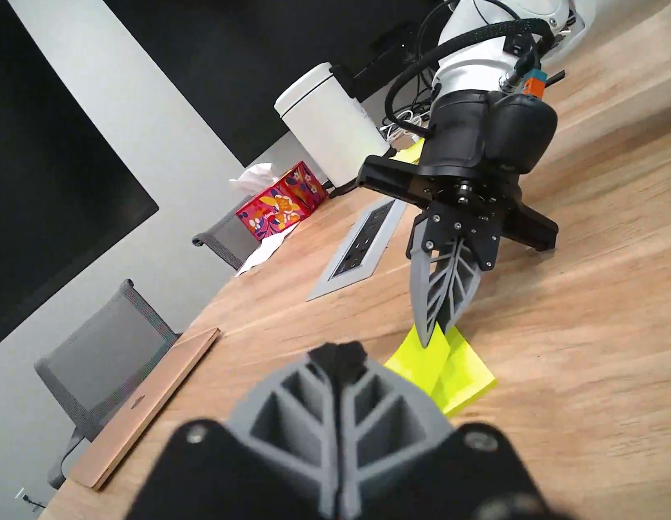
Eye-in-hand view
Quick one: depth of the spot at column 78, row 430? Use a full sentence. The spot at column 78, row 430 sits 122.3 centimeters from the camera.
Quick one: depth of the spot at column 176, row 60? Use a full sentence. The spot at column 176, row 60 sits 140.9 centimeters from the camera.
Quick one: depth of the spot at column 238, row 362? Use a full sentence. The spot at column 238, row 362 sits 52.4 centimeters from the camera.
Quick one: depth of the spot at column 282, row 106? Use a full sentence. The spot at column 282, row 106 sits 89.6 centimeters from the camera.
